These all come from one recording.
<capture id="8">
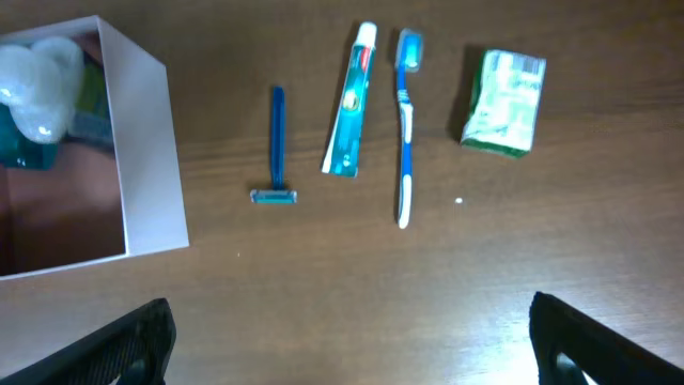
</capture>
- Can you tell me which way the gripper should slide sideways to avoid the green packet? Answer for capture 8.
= left
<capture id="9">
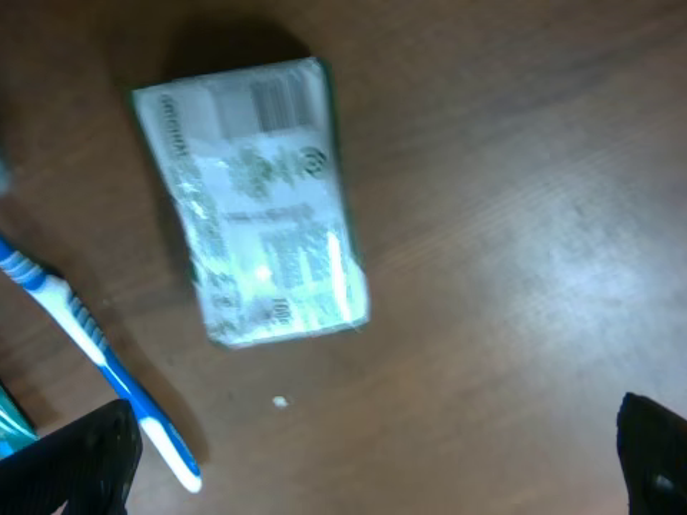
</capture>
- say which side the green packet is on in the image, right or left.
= left
